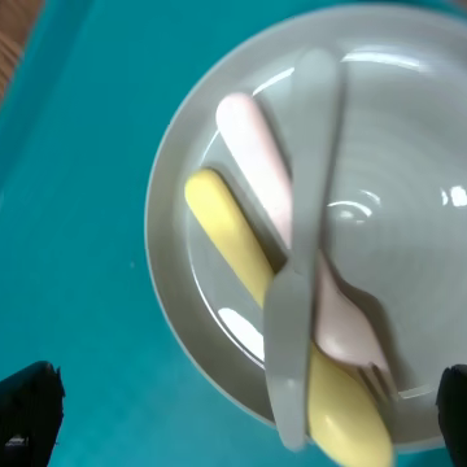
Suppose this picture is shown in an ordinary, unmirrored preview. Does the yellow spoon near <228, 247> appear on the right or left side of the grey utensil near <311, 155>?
left
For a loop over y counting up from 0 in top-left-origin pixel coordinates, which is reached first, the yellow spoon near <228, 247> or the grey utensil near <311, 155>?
the grey utensil
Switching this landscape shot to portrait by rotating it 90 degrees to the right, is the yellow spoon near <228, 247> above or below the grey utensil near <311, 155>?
above
